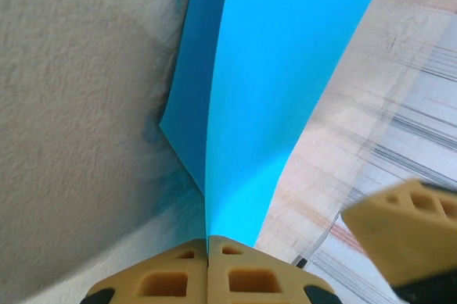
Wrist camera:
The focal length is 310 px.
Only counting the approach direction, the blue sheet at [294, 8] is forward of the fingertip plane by 0.039 m.
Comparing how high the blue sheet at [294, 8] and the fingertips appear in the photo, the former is higher.
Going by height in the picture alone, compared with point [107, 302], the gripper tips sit higher.
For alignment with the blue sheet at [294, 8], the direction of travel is right.
